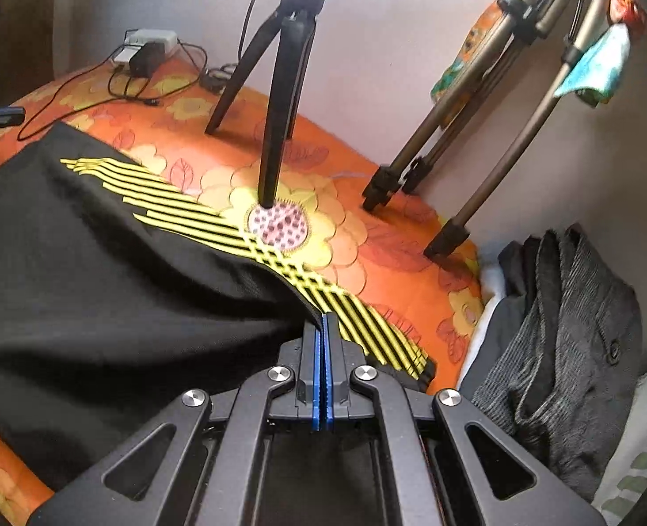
(1) At what distance from the camera does point x=394, y=204 appear? Reply in plain English.
Solution: Along the camera's viewing axis, point x=394, y=204 is 0.300 m out.
(2) If you stretched a string from point x=405, y=120 straight to point x=305, y=92, how long would it be? Reply in plain English.
Solution: Point x=405, y=120 and point x=305, y=92 are 0.143 m apart.
(3) dist the brown tripod at pixel x=526, y=136 to point x=258, y=39? Reply in plain English.
Solution: As the crow flies, the brown tripod at pixel x=526, y=136 to point x=258, y=39 is 0.231 m.
